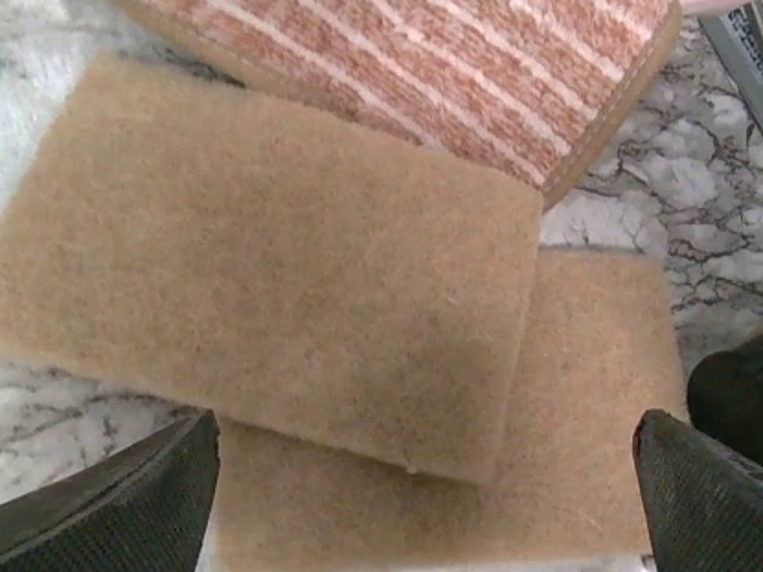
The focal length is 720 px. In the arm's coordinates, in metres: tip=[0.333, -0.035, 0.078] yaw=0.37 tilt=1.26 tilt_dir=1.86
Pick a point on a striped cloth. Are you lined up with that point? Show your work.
Striped cloth: pixel (489, 32)
Spot straight below the gripper: (366, 487)
Gap right in the picture ≈ 0.029 m
Gap up in the picture ≈ 0.138 m
Picture right, in the arm's axes = (cos(yaw), sin(yaw)) = (cos(0.37), sin(0.37)) = (0.932, 0.362)
Picture up, in the arm's axes = (-sin(yaw), cos(yaw)) = (-0.362, 0.932)
Move = gap right * picture right + gap up * picture up = 0.029 * (0.932, 0.362) + 0.138 * (-0.362, 0.932) = (-0.023, 0.139) m
Goal = tip + move = (0.333, -0.035) + (-0.023, 0.139) = (0.310, 0.104) m
Distance to move = sqrt((-0.023)^2 + 0.139^2) = 0.141 m
Lined up (within 0.02 m)? 0.141 >= 0.02, so no
